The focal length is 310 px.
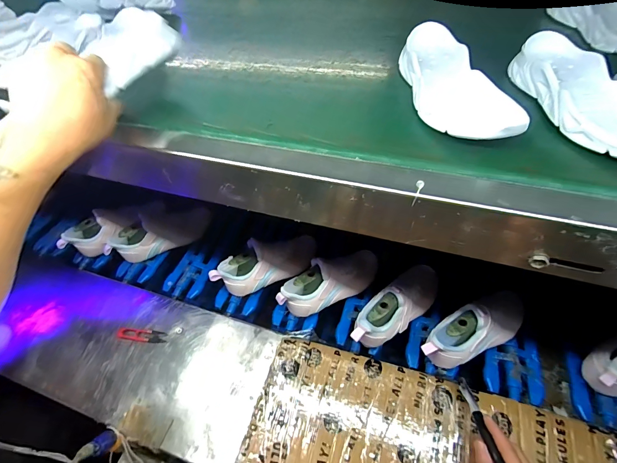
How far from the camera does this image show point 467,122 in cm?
33.1

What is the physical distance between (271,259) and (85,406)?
415 millimetres

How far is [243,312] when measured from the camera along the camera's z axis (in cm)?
67.9

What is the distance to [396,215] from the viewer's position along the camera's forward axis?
1.065 feet

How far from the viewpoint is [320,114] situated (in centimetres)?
40.1

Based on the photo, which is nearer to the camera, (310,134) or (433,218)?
(433,218)

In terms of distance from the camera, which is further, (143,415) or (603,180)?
(143,415)

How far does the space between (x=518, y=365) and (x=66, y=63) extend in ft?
2.544

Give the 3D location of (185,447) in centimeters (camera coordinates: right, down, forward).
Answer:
(-19.9, 35.0, 50.5)

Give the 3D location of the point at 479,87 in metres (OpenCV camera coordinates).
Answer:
(0.196, -0.165, 0.359)

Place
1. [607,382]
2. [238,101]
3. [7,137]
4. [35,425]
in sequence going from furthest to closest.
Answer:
1. [35,425]
2. [607,382]
3. [238,101]
4. [7,137]

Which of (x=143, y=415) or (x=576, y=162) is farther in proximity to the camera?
(x=143, y=415)

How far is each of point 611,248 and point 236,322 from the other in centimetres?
56.8

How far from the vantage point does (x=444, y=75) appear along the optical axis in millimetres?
385

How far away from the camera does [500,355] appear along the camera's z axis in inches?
23.07

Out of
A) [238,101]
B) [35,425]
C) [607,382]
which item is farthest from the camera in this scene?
[35,425]

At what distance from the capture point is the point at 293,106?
41.7cm

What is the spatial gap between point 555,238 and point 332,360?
40.0 cm

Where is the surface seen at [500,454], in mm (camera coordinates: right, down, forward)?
(252, 293, 410)

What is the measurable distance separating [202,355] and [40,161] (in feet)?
1.400

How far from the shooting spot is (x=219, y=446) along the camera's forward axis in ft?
1.634

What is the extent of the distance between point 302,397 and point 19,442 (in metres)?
0.570

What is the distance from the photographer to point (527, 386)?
0.550 meters
